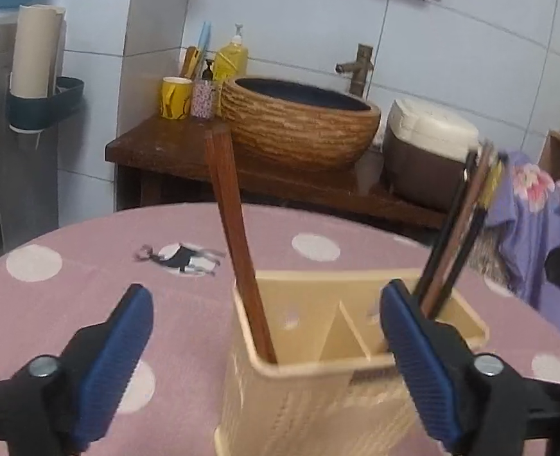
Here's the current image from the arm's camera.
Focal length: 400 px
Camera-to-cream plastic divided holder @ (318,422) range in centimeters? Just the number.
19.7
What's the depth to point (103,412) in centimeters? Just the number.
7.5
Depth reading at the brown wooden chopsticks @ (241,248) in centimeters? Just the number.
19.7
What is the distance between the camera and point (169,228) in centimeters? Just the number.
53.2
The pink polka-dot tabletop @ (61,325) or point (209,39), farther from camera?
point (209,39)
